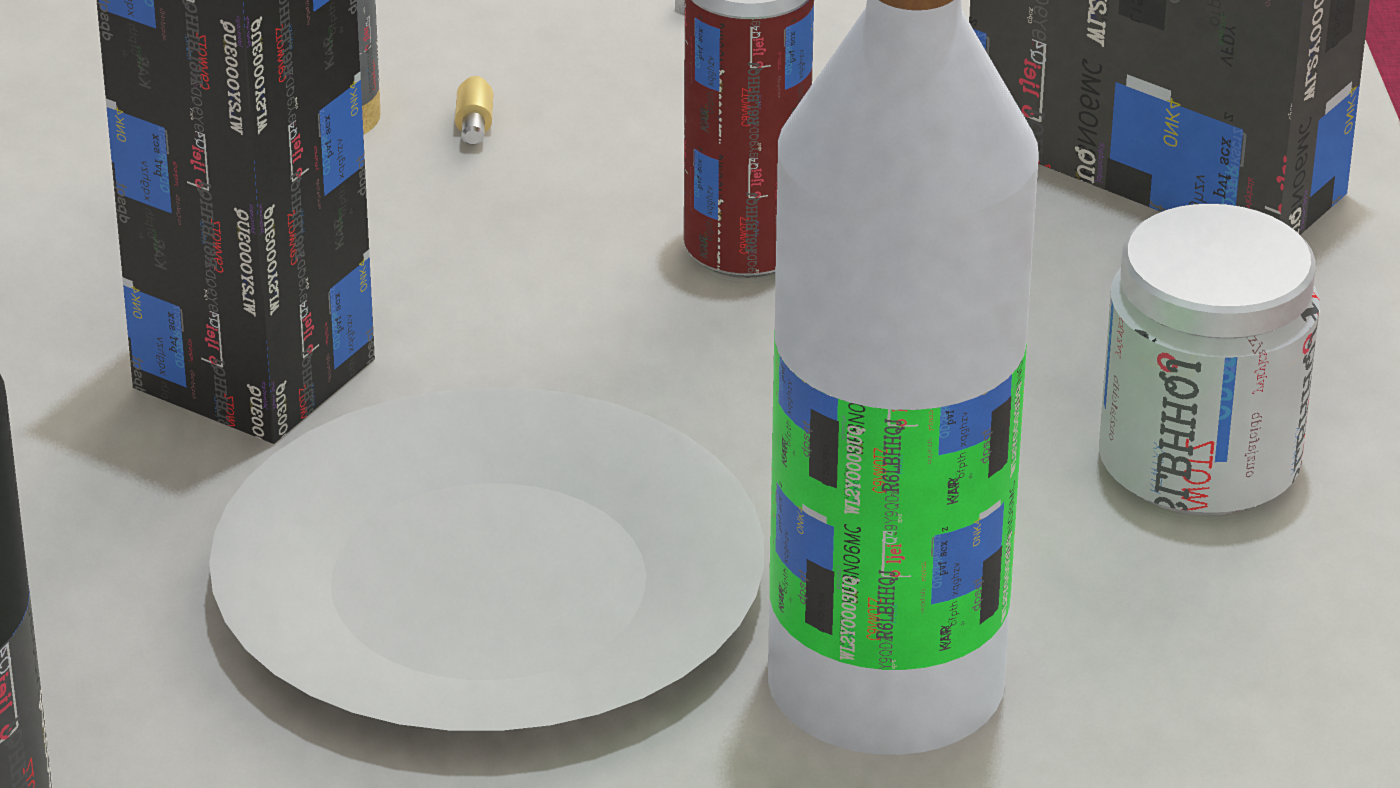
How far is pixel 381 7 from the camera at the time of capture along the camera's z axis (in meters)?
1.91

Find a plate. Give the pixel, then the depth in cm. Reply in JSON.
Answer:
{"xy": [487, 559], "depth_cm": 157.4}

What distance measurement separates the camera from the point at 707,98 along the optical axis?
1686 mm

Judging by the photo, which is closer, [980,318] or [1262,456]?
[980,318]

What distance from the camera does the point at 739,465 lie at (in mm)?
1630

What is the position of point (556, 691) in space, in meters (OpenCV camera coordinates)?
(-0.052, 0.108, 1.500)

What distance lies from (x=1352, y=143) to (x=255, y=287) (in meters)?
0.49

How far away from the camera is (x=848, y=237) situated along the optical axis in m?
1.36

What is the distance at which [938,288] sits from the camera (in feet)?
4.50

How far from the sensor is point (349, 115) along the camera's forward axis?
1.61 meters

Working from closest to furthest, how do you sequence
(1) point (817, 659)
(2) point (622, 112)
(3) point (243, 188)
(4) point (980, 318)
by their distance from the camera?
1. (4) point (980, 318)
2. (1) point (817, 659)
3. (3) point (243, 188)
4. (2) point (622, 112)

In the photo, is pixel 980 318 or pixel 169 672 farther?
pixel 169 672

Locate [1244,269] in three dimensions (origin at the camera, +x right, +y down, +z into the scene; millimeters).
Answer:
(207, -47, 1566)

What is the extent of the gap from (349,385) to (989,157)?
0.40 metres

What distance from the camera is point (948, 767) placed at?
148.4cm

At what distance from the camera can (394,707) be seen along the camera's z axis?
1485 millimetres

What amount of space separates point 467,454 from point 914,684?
23.8cm

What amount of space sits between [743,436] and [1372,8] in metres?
1.66
